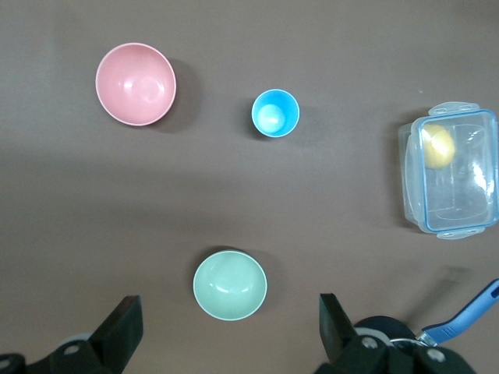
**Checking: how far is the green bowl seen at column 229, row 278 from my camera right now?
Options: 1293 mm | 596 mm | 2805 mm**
596 mm

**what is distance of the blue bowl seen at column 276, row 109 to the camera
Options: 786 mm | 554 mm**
554 mm

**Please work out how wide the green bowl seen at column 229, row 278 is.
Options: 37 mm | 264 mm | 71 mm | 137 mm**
137 mm

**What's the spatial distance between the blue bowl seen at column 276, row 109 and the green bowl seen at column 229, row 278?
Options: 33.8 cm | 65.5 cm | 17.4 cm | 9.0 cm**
33.8 cm

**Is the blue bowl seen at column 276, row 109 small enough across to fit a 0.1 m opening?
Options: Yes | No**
Yes

